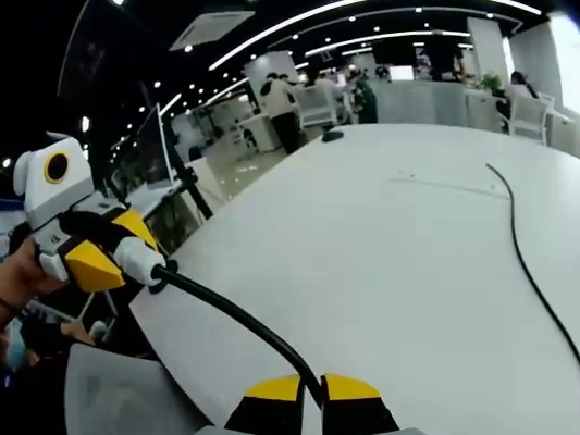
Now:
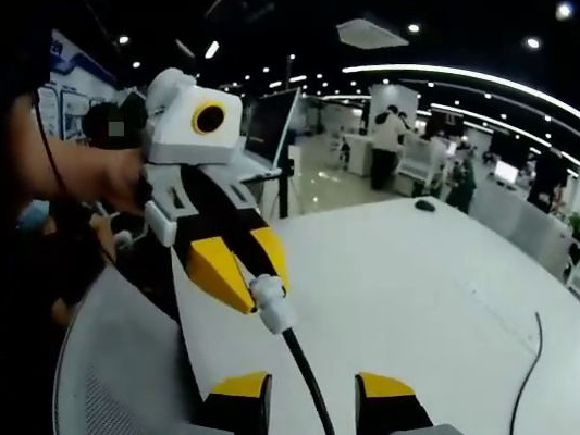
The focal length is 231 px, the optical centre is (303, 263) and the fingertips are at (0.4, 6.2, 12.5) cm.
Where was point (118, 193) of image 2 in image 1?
[35, 276]
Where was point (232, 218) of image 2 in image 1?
[96, 222]
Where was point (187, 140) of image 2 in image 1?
[51, 194]
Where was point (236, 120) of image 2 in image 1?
[82, 156]
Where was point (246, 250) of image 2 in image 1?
[107, 235]
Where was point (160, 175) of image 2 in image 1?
[44, 233]
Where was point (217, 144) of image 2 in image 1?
[74, 182]
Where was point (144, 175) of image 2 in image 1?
[34, 242]
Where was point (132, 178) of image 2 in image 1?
[32, 253]
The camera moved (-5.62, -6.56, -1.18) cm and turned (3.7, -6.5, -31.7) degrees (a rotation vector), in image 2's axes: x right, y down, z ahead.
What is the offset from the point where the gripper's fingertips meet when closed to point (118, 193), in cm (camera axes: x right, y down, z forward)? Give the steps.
Same point in image 1: (35, 276)
Lens distortion: too large to triangulate
Depth ~ 16.0 cm
Right of the camera ~ -17.8 cm
Down from the camera ~ -6.8 cm
From the fingertips = (right, down, depth) - fingertips = (-17.8, -6.8, 16.0) - (0.4, 6.2, 12.5) = (-18.2, -13.0, 3.5) cm
Between the fingers? no
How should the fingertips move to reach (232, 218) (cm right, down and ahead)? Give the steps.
Same point in image 1: (96, 222)
Lens distortion: too large to triangulate
Depth ~ 15.6 cm
Right of the camera ~ -5.1 cm
Down from the camera ~ -3.2 cm
From the fingertips = (right, down, depth) - fingertips = (-5.1, -3.2, 15.6) - (0.4, 6.2, 12.5) = (-5.5, -9.4, 3.1) cm
Between the fingers? no
